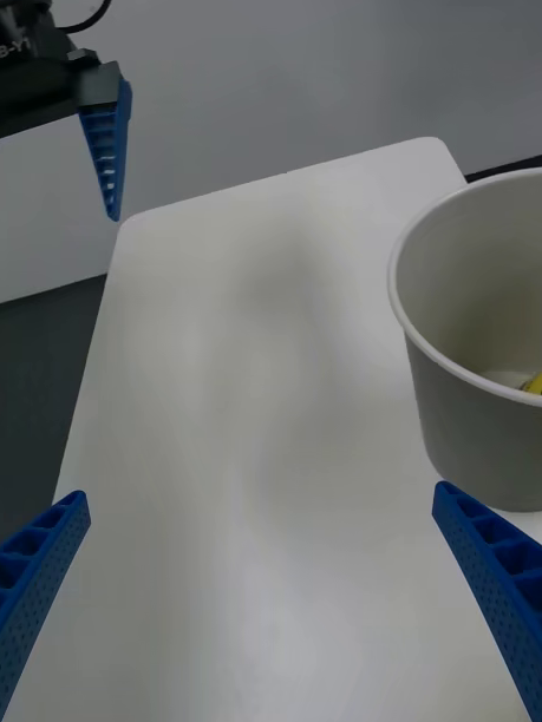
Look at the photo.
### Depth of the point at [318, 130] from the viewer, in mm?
1622

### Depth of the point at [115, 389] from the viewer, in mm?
633

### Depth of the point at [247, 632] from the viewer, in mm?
418

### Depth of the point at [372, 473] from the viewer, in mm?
480

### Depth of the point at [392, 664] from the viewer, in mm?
378

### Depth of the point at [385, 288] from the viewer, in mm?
630

